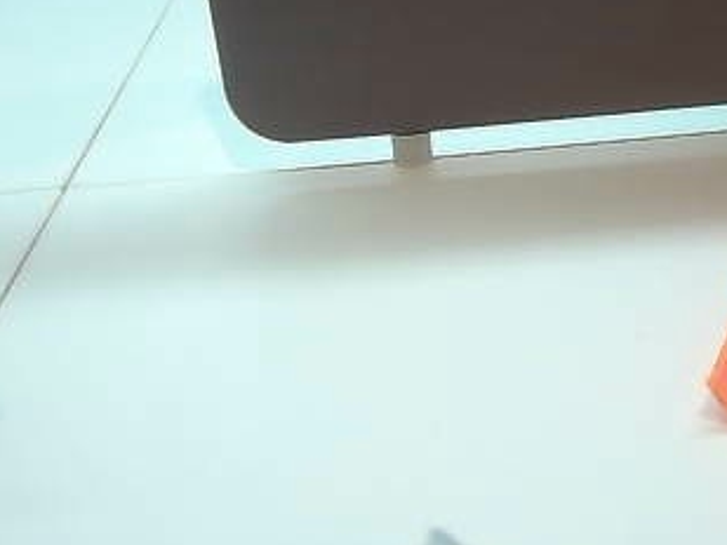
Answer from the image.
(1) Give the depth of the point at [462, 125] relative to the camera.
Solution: 0.618 m.
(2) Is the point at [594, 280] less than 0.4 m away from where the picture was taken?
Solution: No.
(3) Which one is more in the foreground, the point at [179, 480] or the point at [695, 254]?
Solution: The point at [179, 480].
